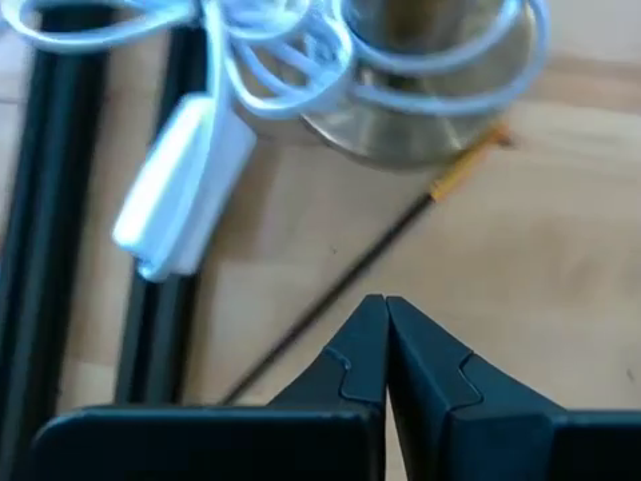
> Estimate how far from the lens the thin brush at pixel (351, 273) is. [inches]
The thin brush at pixel (351, 273) appears at a camera distance of 7.0 in.
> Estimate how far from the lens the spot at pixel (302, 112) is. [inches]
The spot at pixel (302, 112) appears at a camera distance of 6.3 in.
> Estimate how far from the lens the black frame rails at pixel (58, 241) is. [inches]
The black frame rails at pixel (58, 241) appears at a camera distance of 6.5 in.
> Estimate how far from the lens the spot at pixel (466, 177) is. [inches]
The spot at pixel (466, 177) appears at a camera distance of 6.9 in.
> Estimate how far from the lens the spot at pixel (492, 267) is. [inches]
The spot at pixel (492, 267) appears at a camera distance of 6.8 in.
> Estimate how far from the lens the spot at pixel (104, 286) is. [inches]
The spot at pixel (104, 286) appears at a camera distance of 6.8 in.
